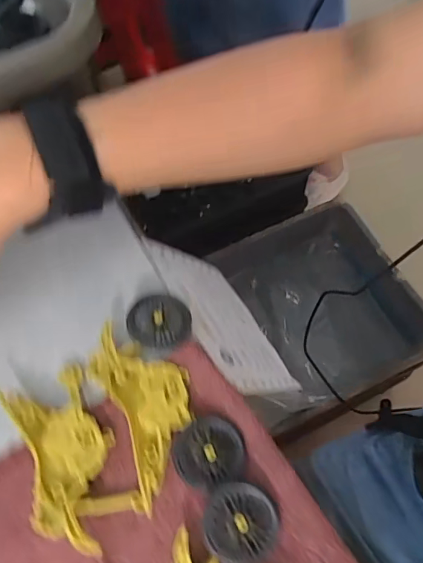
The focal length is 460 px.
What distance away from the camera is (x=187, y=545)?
0.215 metres

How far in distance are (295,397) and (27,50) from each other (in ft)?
2.282

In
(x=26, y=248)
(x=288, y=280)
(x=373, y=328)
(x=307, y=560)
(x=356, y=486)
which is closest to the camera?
(x=307, y=560)

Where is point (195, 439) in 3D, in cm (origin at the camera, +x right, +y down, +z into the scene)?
(-0.8, 8.7, 24.5)

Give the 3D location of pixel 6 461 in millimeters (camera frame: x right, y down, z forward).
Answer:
(-114, 101, 252)

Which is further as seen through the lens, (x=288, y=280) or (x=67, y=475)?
(x=288, y=280)

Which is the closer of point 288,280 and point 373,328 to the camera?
point 373,328

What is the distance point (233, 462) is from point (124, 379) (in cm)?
7.7

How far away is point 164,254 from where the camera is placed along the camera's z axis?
33.7 centimetres

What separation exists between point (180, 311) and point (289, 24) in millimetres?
796

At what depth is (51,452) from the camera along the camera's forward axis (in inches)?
9.60

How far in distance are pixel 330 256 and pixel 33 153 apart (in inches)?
33.14

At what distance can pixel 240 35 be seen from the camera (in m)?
0.920

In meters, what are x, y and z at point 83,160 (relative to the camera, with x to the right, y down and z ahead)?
(-0.065, -0.060, 0.245)

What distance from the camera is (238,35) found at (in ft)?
3.019

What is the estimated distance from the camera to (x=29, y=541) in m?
0.230

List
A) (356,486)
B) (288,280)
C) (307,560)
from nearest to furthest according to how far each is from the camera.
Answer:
(307,560) < (356,486) < (288,280)

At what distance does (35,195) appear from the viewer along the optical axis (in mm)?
240

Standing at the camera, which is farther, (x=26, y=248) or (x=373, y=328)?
(x=373, y=328)

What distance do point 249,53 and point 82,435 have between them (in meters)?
0.239

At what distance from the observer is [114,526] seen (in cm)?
23.2

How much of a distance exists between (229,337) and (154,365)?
7.1 centimetres

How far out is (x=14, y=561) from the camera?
22.6cm
